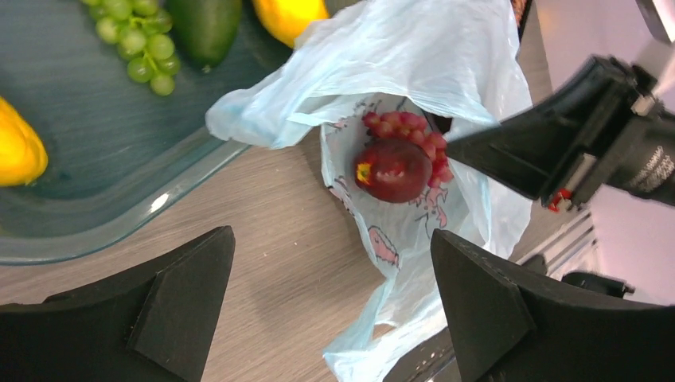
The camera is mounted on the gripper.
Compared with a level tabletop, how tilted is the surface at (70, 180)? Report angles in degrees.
1 deg
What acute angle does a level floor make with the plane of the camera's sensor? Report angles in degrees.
32 deg
